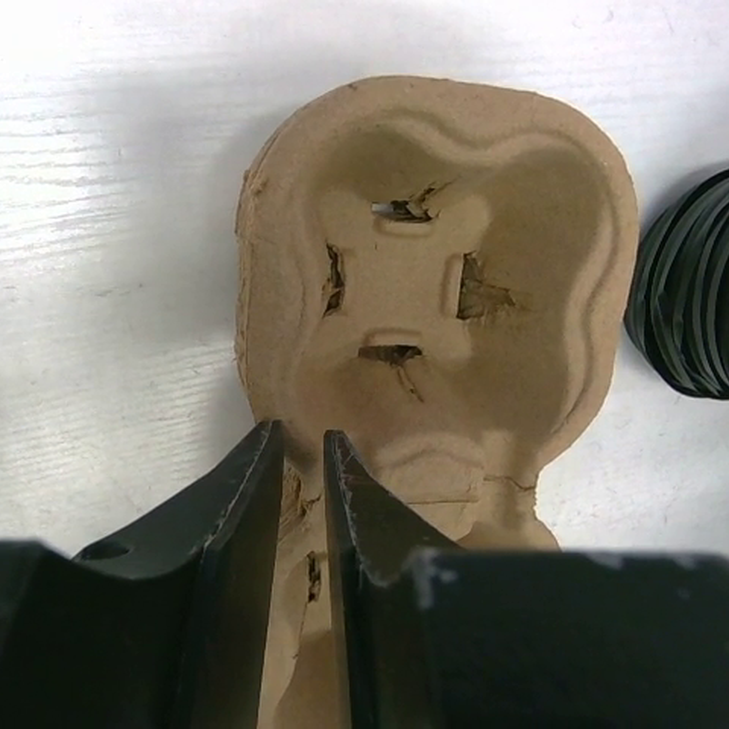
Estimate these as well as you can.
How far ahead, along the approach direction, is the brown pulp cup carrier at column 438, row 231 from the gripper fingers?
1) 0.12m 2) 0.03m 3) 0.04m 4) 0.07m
4
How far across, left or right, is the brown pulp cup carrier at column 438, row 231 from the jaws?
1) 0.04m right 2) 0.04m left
1
